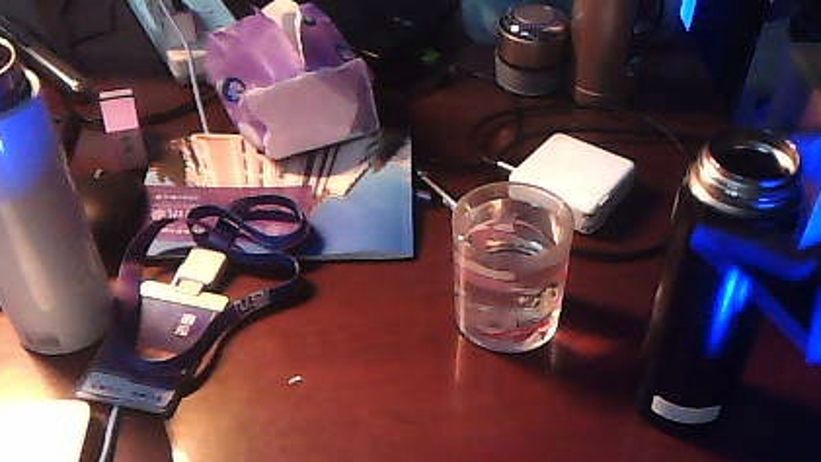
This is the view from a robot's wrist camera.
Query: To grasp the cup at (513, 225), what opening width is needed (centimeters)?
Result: 7.3 cm.
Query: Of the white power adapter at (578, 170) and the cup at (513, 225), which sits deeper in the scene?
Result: The white power adapter.
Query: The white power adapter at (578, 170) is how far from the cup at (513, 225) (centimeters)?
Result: 15.2 cm.
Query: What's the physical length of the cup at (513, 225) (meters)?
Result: 0.114 m.
